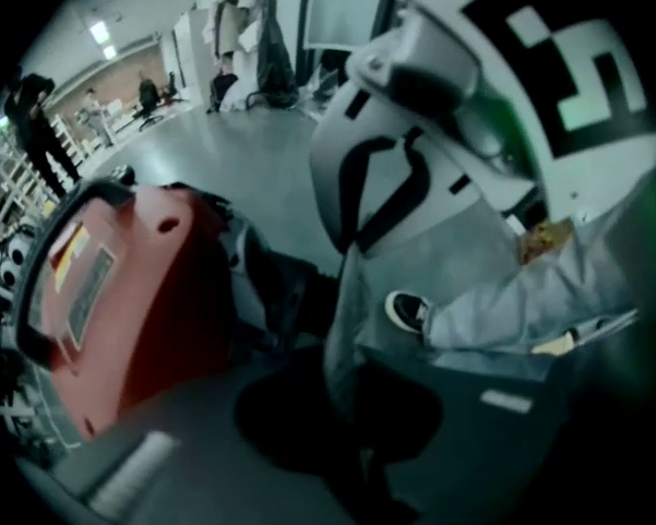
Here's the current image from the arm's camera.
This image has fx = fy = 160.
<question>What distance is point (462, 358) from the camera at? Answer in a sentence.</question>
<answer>The z-distance from the camera to point (462, 358) is 32.3 cm.</answer>
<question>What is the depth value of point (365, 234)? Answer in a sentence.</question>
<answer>The camera is separated from point (365, 234) by 11.8 cm.</answer>
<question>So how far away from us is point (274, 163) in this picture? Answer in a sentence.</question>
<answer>Point (274, 163) is at a depth of 77.5 cm.</answer>
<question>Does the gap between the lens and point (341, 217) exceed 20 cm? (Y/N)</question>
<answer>N.</answer>
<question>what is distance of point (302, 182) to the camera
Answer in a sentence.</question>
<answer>Point (302, 182) is at a depth of 72.1 cm.</answer>
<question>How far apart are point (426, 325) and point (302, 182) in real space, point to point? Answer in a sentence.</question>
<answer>Measured in 3D, the distance from point (426, 325) to point (302, 182) is 75.4 cm.</answer>
